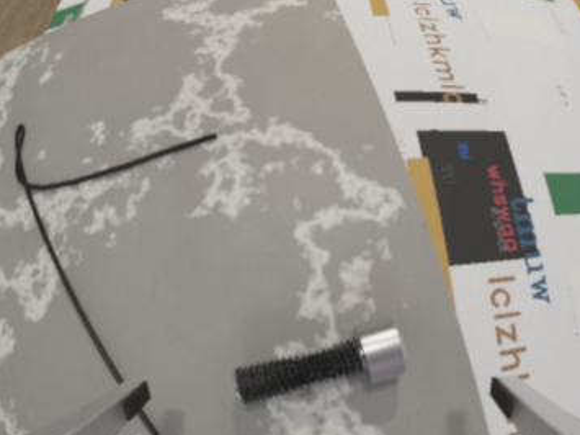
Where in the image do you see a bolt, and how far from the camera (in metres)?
(356,355), 0.138 metres

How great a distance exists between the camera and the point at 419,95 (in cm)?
20.3

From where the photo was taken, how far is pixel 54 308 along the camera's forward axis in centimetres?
17.1

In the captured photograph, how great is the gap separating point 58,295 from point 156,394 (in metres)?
0.074

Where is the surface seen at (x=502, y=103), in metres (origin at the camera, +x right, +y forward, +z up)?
(0.123, 0.200, 0.071)

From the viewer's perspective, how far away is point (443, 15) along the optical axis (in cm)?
23.1

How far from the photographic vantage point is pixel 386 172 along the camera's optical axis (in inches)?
7.28

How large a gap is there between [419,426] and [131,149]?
197 mm

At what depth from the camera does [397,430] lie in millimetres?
141

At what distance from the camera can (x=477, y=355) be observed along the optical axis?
5.92 inches

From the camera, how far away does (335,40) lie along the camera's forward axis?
221mm

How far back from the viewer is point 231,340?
160 millimetres

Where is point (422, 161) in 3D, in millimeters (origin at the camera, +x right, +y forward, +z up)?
(66, 188, 29)
